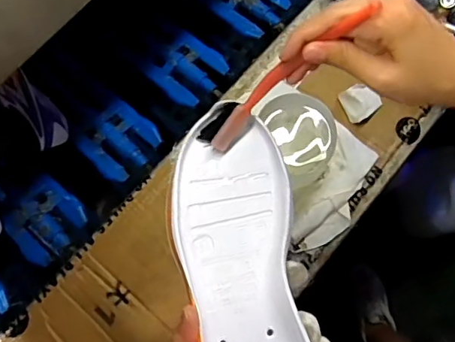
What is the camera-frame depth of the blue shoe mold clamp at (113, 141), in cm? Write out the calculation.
Edge pixels: (95, 114), (146, 169)
True size across the view ~ 10.2 cm
Size in pixels = sqrt((146 - 95)**2 + (169 - 114)**2) = 75 px
Focal length ~ 500 px
Distance from the camera = focal length * true size / size in pixels = 500 * 10.2 / 75 = 68.0 cm
